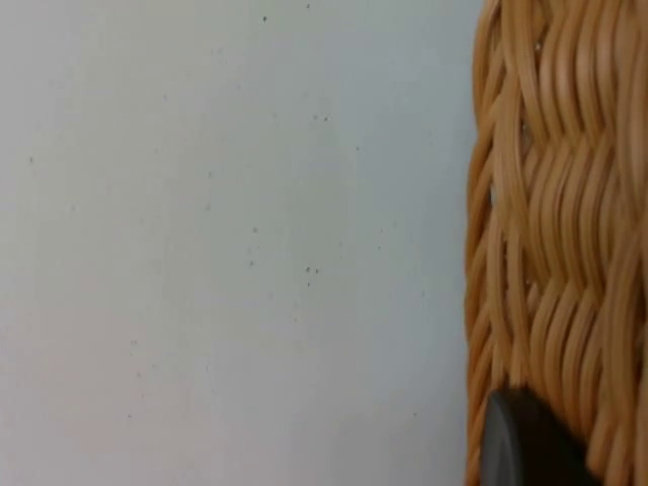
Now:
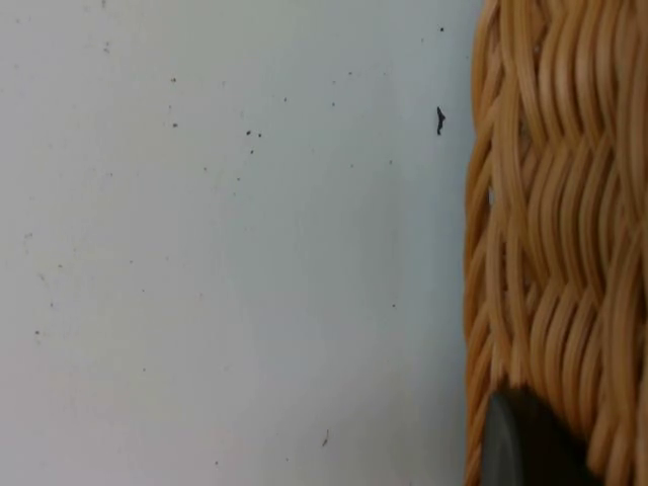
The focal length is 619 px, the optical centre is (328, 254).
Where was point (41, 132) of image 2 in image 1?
[161, 259]
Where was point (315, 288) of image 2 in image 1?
[355, 393]
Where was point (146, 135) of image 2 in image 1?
[238, 263]
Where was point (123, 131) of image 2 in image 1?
[221, 260]
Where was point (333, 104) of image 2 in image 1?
[388, 243]
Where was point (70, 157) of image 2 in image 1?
[179, 279]
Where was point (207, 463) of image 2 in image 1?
out of view
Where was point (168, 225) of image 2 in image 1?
[244, 335]
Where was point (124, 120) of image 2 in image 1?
[223, 252]
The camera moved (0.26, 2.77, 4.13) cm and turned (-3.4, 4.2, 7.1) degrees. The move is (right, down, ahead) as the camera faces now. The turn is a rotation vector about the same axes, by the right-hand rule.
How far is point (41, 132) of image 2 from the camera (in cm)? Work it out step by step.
In image 1: (161, 259)
Lens distortion: small
With the camera's turn undone = (161, 259) rotated by (3.4, -4.2, -7.1) degrees = (111, 246)
Shift in y = 246 - 132 = 114 px
Pixels from centre = 246 - 254 = -8 px
Depth = (focal length * move down - pixels from centre * move ahead) / shift = (619 * 2.77 - (-8) * 4.13) / 114 = (1714.63 - (-33.04)) / 114 = 1747.67 / 114 = 15.3 cm
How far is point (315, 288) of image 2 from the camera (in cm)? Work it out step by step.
In image 1: (355, 393)
Lens distortion: small
With the camera's turn undone = (355, 393) rotated by (3.4, -4.2, -7.1) degrees = (324, 353)
Shift in y = 353 - 288 = 65 px
Pixels from centre = 353 - 254 = 99 px
Depth = (focal length * move down - pixels from centre * move ahead) / shift = (619 * 2.77 - 99 * 4.13) / 65 = (1714.63 - 408.87) / 65 = 1305.76 / 65 = 20.1 cm
